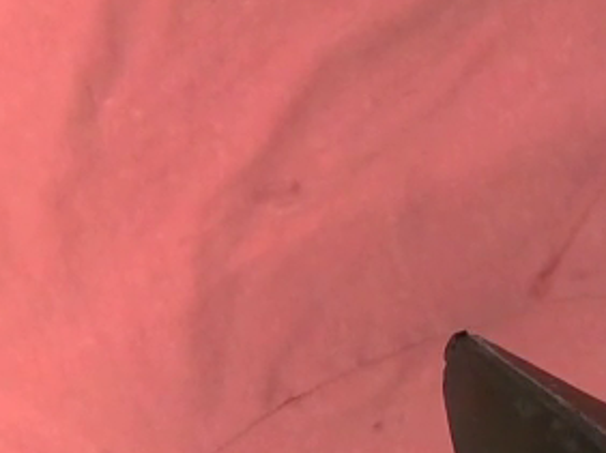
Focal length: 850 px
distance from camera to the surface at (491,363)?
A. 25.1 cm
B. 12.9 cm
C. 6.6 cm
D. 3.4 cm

B

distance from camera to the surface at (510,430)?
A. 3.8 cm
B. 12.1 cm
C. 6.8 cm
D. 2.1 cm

B

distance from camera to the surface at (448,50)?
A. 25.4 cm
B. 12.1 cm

A

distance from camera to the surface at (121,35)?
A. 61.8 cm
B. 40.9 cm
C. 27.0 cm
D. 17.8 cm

C

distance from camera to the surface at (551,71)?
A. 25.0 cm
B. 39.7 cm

A

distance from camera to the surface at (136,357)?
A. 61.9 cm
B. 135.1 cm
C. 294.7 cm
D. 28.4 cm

D

